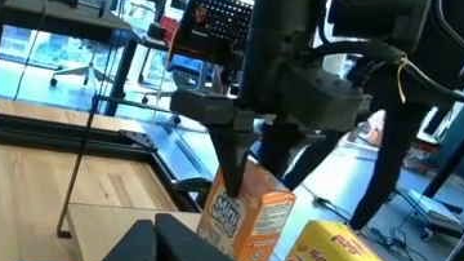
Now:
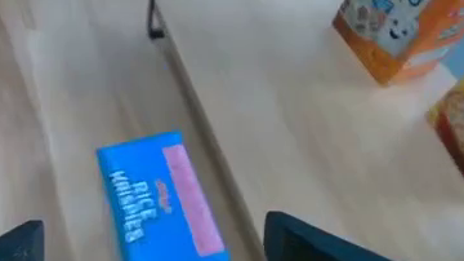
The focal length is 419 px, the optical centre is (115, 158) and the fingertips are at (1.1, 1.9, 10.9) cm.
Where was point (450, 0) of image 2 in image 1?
[246, 235]
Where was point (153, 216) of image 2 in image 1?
out of view
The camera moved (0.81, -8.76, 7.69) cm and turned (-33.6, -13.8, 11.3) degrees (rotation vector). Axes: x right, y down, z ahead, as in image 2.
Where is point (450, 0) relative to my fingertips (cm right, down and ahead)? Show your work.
In image 1: (246, 235)
Lens distortion: small
With the camera's turn undone = (246, 235) rotated by (33.6, 13.8, -11.3) degrees = (378, -75)
Shift in y = -75 - 0 = -75 px
Pixels from centre = -75 - 158 = -233 px
Depth = (focal length * move down - pixels from centre * move ahead) / shift = (419 * (-8.76) - (-233) * 7.69) / (-75) = (-3670.44 - (-1791.77)) / (-75) = -1878.67 / (-75) = 25.0 cm
Right of the camera ≈ 20.2 cm
Down from the camera ≈ -9.6 cm
From the fingertips = (right, down, depth) - fingertips = (20.2, -9.6, 25.0) - (1.1, 1.9, 10.9) = (19.1, -11.5, 14.1) cm
Would closing now pinch that exact spot? no
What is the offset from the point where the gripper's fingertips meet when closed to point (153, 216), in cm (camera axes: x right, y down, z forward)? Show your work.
In image 1: out of view, so can't triangulate
Depth by eye ≈ 18.3 cm
Right of the camera = (x - centre x) * depth / focal length = (153 - 115) * 18.3 / 419 = 1.7 cm
Down from the camera = (y - centre y) * depth / focal length = (216 - 158) * 18.3 / 419 = 2.5 cm
From the fingertips = (right, down, depth) - fingertips = (1.7, 2.5, 18.3) - (1.1, 1.9, 10.9) = (0.6, 0.6, 7.4) cm
Would closing now pinch that exact spot? no
